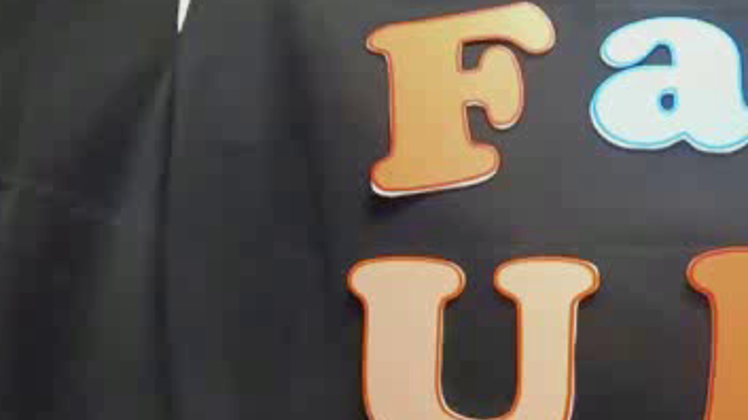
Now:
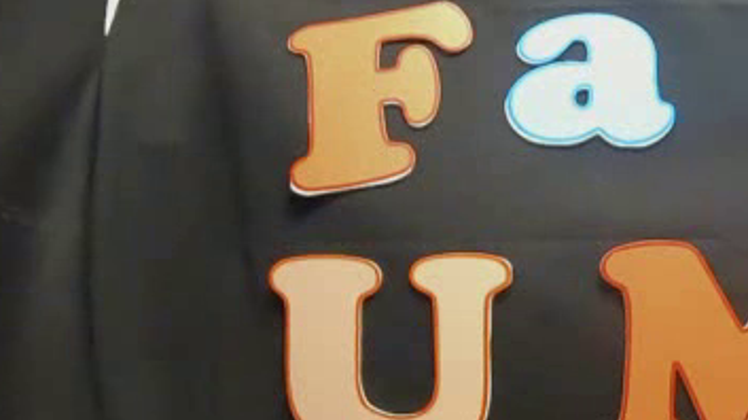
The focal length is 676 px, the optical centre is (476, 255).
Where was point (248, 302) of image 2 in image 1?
[326, 303]
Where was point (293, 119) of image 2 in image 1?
[374, 119]
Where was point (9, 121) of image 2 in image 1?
[83, 116]
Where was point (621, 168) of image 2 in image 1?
[707, 173]
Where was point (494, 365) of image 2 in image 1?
[578, 371]
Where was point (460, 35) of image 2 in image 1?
[543, 36]
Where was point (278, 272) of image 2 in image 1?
[358, 273]
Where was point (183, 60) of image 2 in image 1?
[258, 58]
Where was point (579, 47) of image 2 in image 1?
[663, 51]
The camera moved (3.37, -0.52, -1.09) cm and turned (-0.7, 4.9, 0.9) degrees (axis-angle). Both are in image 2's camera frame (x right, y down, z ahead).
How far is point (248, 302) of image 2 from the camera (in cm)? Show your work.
In image 1: (326, 303)
Lens distortion: too large to triangulate
Depth ≈ 83.6 cm
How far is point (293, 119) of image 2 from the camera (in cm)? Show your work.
In image 1: (374, 119)
Lens distortion: too large to triangulate
Depth ≈ 86.1 cm
